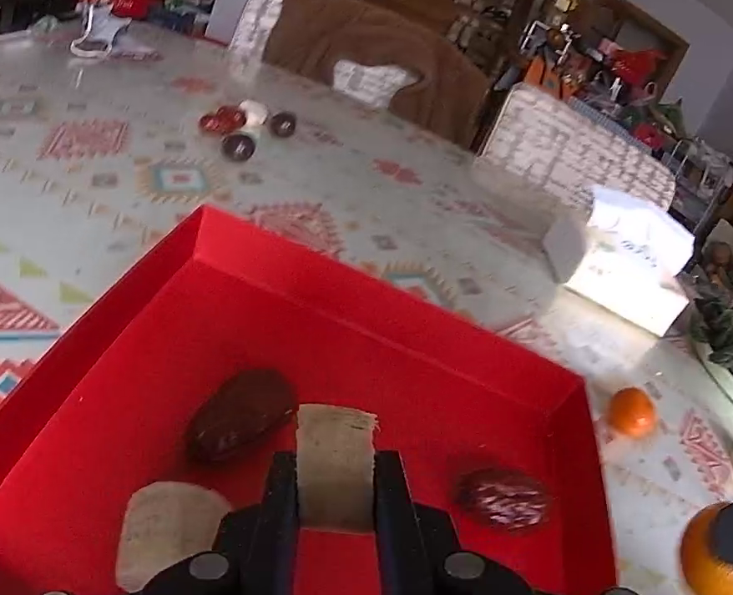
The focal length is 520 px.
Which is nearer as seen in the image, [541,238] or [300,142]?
[300,142]

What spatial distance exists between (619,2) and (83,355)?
4.965 meters

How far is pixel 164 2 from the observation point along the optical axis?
215.3 cm

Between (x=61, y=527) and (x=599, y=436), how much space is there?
0.303 meters

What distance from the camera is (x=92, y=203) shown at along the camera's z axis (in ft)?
0.927

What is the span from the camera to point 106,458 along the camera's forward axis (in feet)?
0.533

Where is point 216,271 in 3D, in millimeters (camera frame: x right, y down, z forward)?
(-81, -15, 271)

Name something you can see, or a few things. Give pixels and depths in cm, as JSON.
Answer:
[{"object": "beige fruit chunk", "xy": [333, 467], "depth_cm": 10.4}, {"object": "tissue box", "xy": [624, 263], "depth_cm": 43.2}, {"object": "red tray", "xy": [73, 438], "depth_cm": 16.2}]

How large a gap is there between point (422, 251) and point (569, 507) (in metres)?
0.227

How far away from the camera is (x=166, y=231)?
0.947ft

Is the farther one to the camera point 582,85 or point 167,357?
point 582,85

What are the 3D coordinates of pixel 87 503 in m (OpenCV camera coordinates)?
(-0.095, 0.069, 0.146)

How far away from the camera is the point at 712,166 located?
10.662ft

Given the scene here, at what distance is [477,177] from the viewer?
62.5cm

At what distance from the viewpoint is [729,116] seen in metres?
3.564

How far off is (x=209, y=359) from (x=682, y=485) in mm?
321

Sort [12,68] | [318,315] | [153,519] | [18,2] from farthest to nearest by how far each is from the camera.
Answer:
[18,2], [12,68], [318,315], [153,519]

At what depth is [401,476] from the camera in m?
0.100
